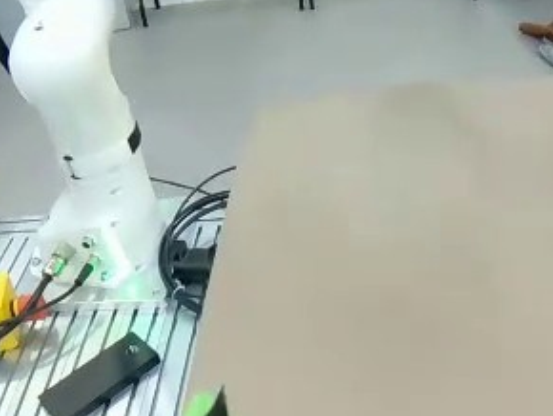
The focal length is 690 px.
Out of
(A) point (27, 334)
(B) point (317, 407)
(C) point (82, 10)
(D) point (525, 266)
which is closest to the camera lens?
(B) point (317, 407)

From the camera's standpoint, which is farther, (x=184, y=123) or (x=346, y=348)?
(x=184, y=123)

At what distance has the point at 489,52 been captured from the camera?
317.3 centimetres

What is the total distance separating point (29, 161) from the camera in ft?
9.551

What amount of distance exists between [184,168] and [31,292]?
5.488 feet

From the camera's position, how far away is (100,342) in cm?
85.5

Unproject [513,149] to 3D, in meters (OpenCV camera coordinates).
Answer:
(0.297, -0.074, 0.817)

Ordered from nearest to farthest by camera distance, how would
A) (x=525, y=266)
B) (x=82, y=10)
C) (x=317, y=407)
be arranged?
(x=317, y=407)
(x=525, y=266)
(x=82, y=10)

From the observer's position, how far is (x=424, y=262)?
66.9cm

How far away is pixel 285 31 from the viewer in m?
3.662

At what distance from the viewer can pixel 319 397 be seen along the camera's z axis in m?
0.549

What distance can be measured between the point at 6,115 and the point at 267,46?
56.05 inches

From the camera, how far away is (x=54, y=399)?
76.3cm

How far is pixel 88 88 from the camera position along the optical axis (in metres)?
0.757

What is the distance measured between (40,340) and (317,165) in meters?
0.437

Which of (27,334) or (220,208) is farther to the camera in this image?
(220,208)

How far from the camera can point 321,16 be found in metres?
3.820

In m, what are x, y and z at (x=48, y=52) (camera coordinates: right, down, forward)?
(-0.251, -0.166, 0.703)

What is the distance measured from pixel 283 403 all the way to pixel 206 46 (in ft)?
10.686

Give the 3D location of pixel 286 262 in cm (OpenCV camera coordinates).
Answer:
(1.0, 5.6, 70.2)

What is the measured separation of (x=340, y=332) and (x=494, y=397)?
154 millimetres

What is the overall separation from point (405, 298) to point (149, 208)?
42.7 centimetres

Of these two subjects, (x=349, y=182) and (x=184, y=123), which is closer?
(x=349, y=182)
